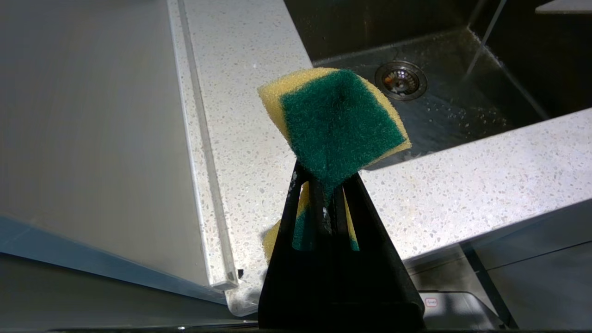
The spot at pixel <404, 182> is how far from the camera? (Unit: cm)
28.6 cm
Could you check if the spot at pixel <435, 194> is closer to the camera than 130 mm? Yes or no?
no
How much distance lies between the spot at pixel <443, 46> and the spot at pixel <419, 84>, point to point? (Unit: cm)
14.4 cm
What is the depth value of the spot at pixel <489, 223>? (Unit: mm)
267 mm
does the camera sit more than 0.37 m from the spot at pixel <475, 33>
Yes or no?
yes
